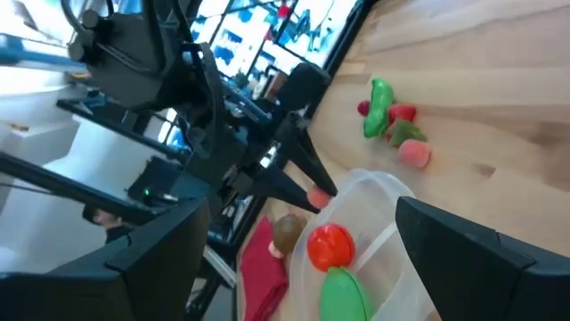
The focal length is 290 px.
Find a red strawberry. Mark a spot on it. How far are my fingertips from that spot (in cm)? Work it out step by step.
Where the fingertips would meet: at (312, 208), depth ≈ 10.9 cm
Red strawberry: at (403, 111), depth ≈ 35.1 cm
Ahead = object depth - fingertip depth = 35.1 - 10.9 = 24.2 cm
Right of the fingertips ≈ 13.3 cm
Down from the fingertips ≈ -7.6 cm
Total distance = √(ahead² + right² + down²) = √(24.2² + 13.3² + (-7.6)²) = 28.6 cm
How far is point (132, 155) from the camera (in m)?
4.194
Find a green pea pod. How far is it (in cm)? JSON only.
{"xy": [383, 92], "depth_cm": 40.3}
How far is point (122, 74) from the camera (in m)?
0.204
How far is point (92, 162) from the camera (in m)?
4.131
